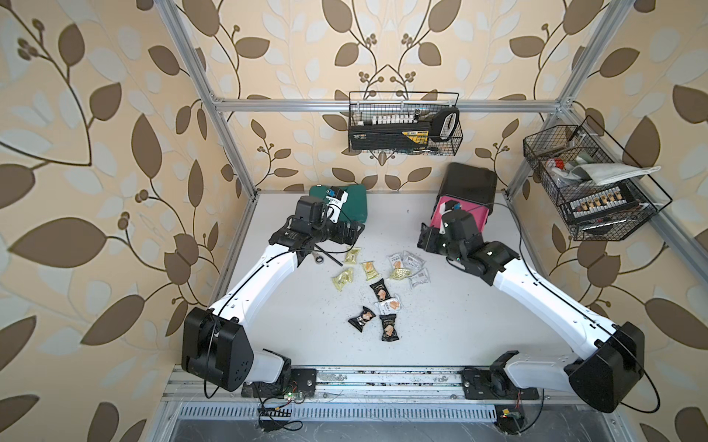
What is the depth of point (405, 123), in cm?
85.8
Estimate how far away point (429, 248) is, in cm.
70.1
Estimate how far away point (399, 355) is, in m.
0.809
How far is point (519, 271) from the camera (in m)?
0.513
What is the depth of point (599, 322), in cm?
42.7
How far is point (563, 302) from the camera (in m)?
0.459
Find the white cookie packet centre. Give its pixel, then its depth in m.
(390, 305), 0.882 m
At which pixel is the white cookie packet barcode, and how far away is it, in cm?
(423, 276), 95.0 cm
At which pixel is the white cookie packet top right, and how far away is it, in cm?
(410, 261), 98.2 cm
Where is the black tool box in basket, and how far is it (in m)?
(382, 132), 0.834 m
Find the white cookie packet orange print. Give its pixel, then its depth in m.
(396, 259), 0.993 m
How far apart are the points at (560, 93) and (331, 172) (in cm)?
87.2
